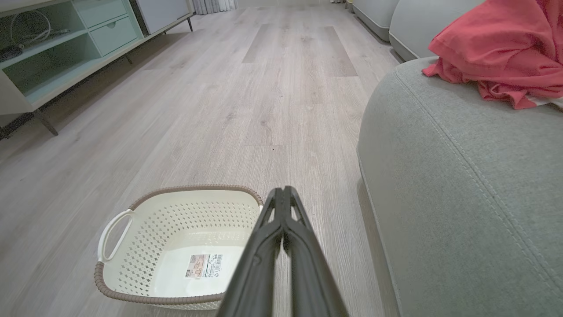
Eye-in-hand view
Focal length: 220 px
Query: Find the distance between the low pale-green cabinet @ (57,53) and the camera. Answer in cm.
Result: approximately 130.5 cm
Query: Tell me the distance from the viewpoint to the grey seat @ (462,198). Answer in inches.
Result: approximately 9.1 in
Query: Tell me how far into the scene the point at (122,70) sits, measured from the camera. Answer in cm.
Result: approximately 170.6 cm
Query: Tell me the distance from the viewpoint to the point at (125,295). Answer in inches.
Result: approximately 14.2 in
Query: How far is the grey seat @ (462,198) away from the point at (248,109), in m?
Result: approximately 0.965 m
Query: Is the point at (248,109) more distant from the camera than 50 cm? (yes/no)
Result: yes
